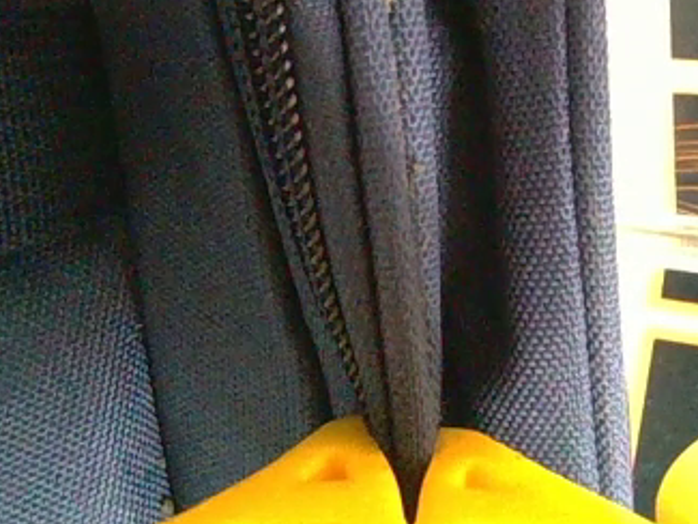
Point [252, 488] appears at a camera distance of 8 centimeters.
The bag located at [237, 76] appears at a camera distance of 9 centimeters.
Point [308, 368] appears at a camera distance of 10 centimeters.
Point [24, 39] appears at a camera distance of 11 centimeters.
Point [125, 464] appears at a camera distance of 13 centimeters.
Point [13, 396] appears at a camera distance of 11 centimeters.
